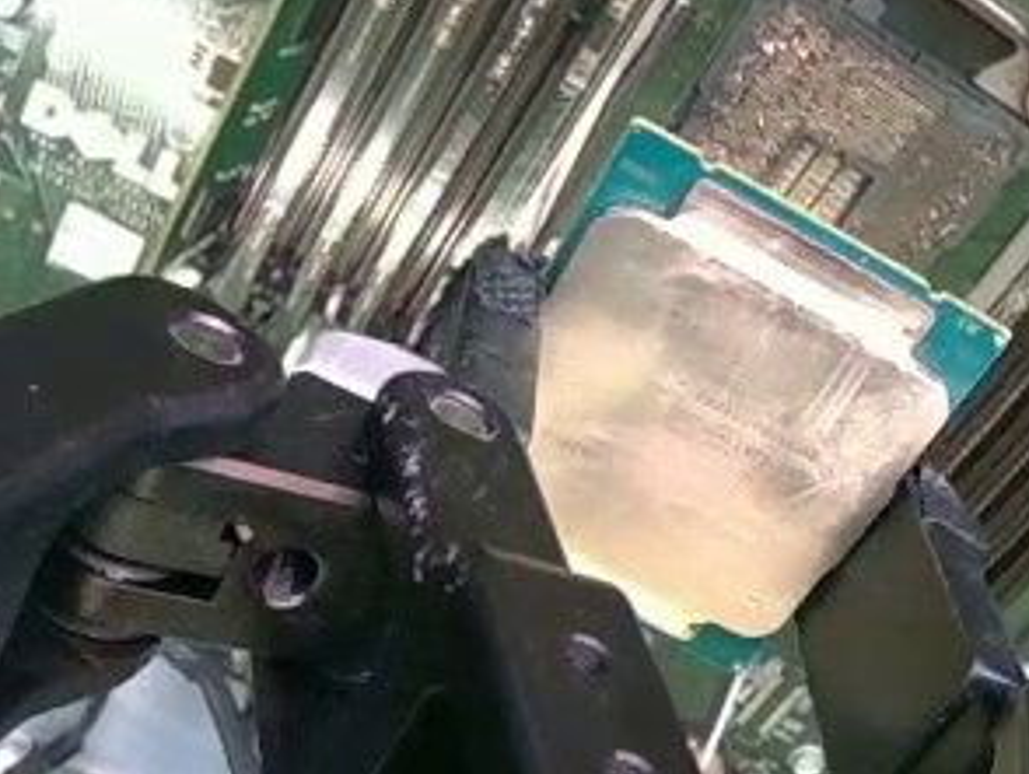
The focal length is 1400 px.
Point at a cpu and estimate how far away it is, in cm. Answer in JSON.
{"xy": [736, 422], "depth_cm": 14.4}
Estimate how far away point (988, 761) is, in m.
0.117
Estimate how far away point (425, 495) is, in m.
0.101
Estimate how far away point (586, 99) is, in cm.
21.4
